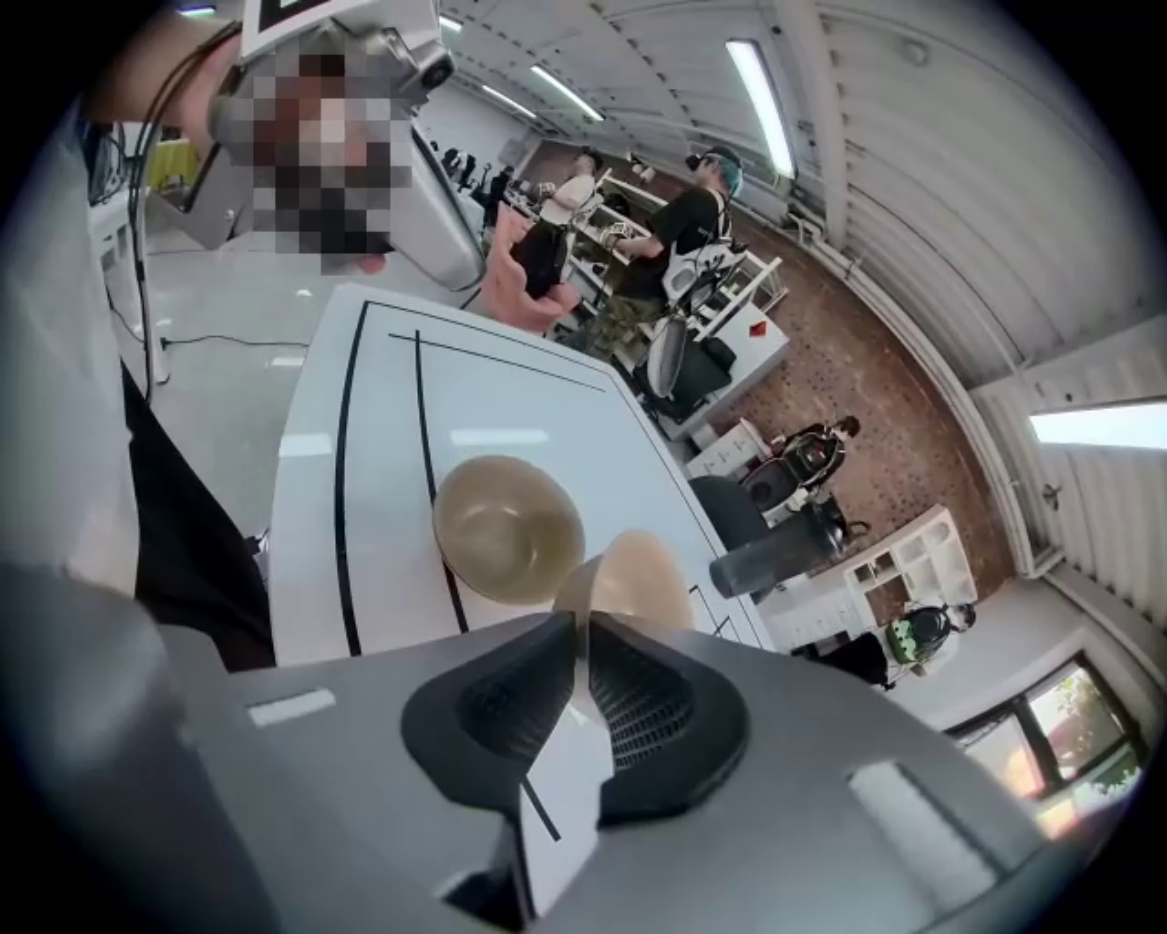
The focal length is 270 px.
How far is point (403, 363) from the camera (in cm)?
27.5
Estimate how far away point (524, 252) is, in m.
1.461
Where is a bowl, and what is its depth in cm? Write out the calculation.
Pixel: (507, 529)
Endpoints: (459, 577), (554, 482)
Size in pixels = √((554 − 459)² + (577 − 482)²) = 134 px
Physical size ≈ 10.7 cm
Depth = focal length × physical size / size in pixels = 270 × 10.7 / 134 = 21.6 cm
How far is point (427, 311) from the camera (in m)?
0.356
